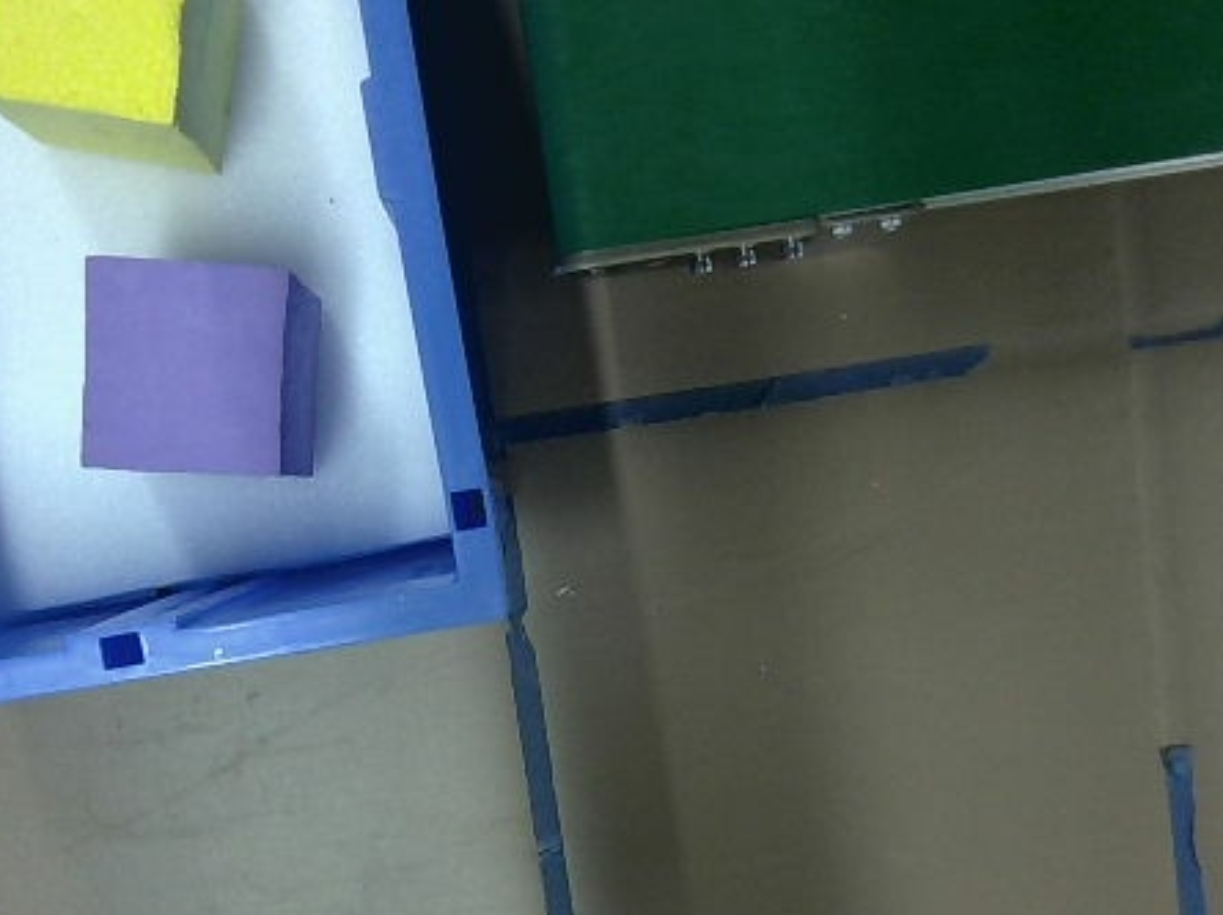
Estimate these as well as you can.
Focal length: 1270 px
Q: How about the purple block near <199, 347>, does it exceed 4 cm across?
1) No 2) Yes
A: 2
